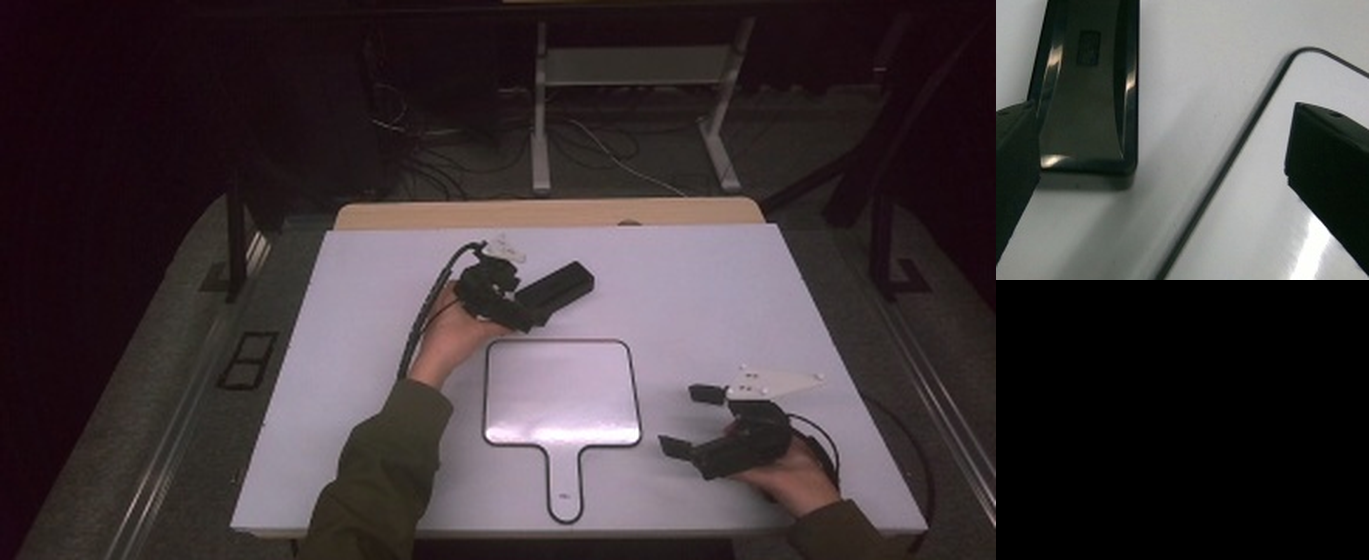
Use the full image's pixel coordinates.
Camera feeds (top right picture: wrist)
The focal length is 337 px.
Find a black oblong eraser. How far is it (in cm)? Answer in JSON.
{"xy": [1091, 70], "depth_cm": 16.0}
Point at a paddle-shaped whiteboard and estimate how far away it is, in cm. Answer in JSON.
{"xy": [1348, 93], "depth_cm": 19.5}
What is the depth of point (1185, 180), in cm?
16.4
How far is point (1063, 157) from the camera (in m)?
0.141
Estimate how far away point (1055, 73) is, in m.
0.158
